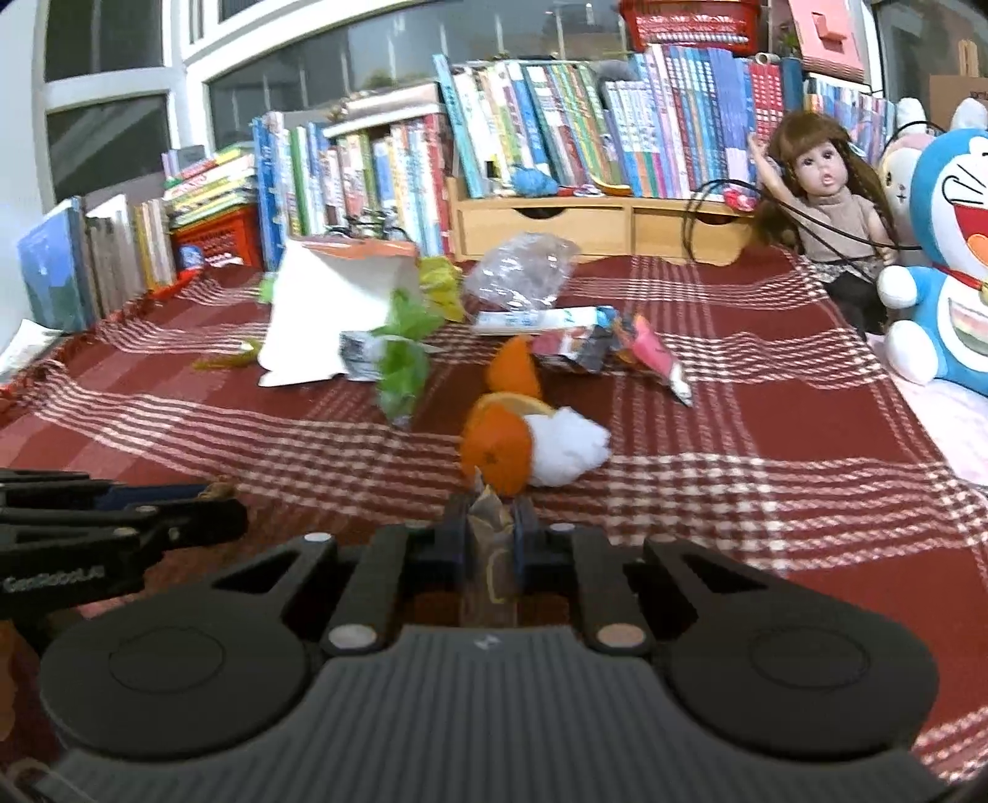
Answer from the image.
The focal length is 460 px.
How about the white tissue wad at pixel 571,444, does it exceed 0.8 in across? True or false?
true

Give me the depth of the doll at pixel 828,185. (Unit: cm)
37.1 cm

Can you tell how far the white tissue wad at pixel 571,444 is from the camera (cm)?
20.4 cm

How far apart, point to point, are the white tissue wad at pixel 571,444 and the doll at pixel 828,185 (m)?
0.458 m

